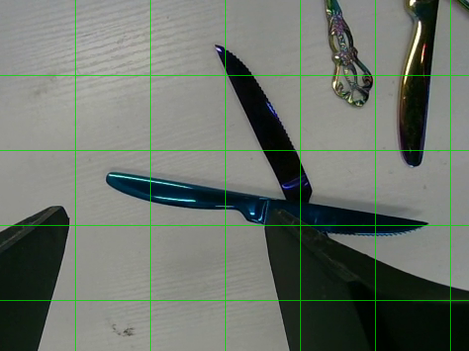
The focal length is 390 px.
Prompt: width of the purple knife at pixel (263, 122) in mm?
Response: 18 mm

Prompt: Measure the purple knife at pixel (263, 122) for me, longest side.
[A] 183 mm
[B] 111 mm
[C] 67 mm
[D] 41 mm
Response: B

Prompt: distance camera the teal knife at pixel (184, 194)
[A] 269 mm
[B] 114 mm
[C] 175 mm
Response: A

